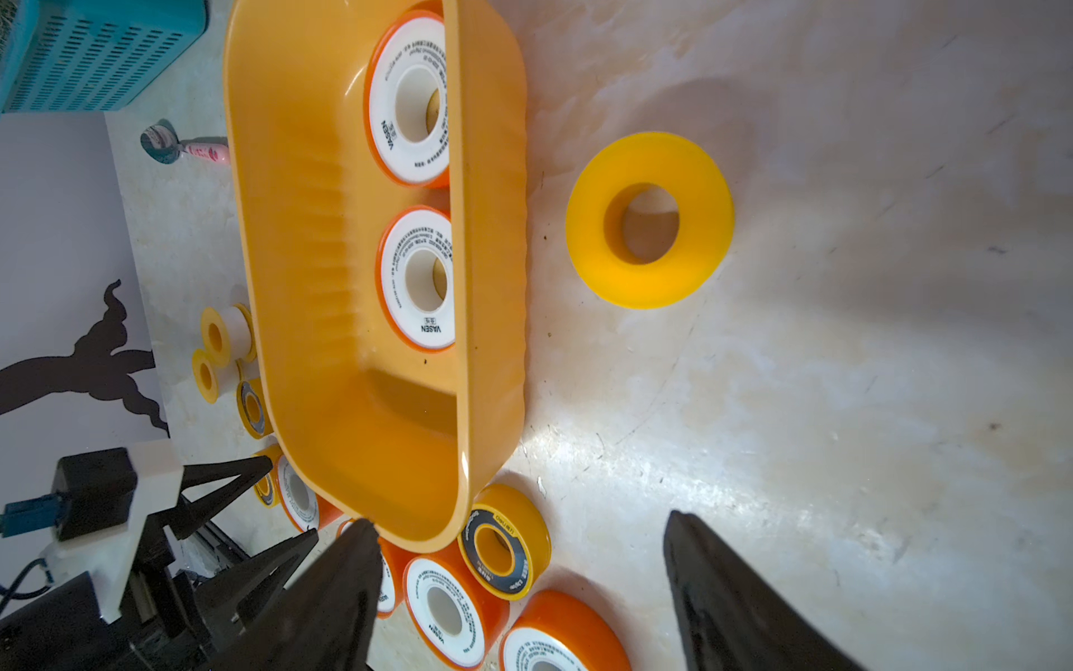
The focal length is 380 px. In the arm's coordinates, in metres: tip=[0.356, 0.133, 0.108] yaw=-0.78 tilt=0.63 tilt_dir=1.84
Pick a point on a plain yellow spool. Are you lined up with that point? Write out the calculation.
Plain yellow spool: at (642, 161)
Going straight down, the gripper lands at: (639, 413)
Gap right in the image ≈ 0.004 m
Gap up in the image ≈ 0.097 m
Image right, in the arm's axes = (cos(yaw), sin(yaw)) = (cos(-0.78), sin(-0.78)) = (0.711, -0.703)
Image up, in the arm's axes = (-sin(yaw), cos(yaw)) = (0.703, 0.711)
Move = gap right × image right + gap up × image up = 0.004 × (0.711, -0.703) + 0.097 × (0.703, 0.711) = (0.071, 0.066) m
Goal = tip + move = (0.356, 0.133) + (0.071, 0.066) = (0.427, 0.199) m
Length of the move = √(0.071² + 0.066²) = 0.097 m
Lined up (within 0.02 m)? 0.097 ≥ 0.02, so no
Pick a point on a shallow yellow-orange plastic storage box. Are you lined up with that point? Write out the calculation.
Shallow yellow-orange plastic storage box: at (397, 423)
Going straight down, the gripper lands at: (639, 413)
Gap right in the image ≈ -0.164 m
Gap up in the image ≈ -0.040 m
Image right, in the arm's axes = (cos(yaw), sin(yaw)) = (cos(-0.78), sin(-0.78)) = (0.711, -0.703)
Image up, in the arm's axes = (-sin(yaw), cos(yaw)) = (0.703, 0.711)
Move = gap right × image right + gap up × image up = -0.164 × (0.711, -0.703) + (-0.040) × (0.703, 0.711) = (-0.145, 0.087) m
Goal = tip + move = (0.356, 0.133) + (-0.145, 0.087) = (0.211, 0.220) m
Length of the move = √((-0.145)² + 0.087²) = 0.169 m
Lined up (within 0.02 m)? 0.169 ≥ 0.02, so no
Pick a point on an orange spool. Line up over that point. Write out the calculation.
Orange spool: at (560, 637)
Going straight down, the gripper lands at: (639, 413)
Gap right in the image ≈ -0.030 m
Gap up in the image ≈ -0.115 m
Image right, in the arm's axes = (cos(yaw), sin(yaw)) = (cos(-0.78), sin(-0.78)) = (0.711, -0.703)
Image up, in the arm's axes = (-sin(yaw), cos(yaw)) = (0.703, 0.711)
Move = gap right × image right + gap up × image up = -0.030 × (0.711, -0.703) + (-0.115) × (0.703, 0.711) = (-0.102, -0.061) m
Goal = tip + move = (0.356, 0.133) + (-0.102, -0.061) = (0.254, 0.072) m
Length of the move = √((-0.102)² + (-0.061)²) = 0.119 m
Already lined up (within 0.02 m)? 0.119 ≥ 0.02, so no
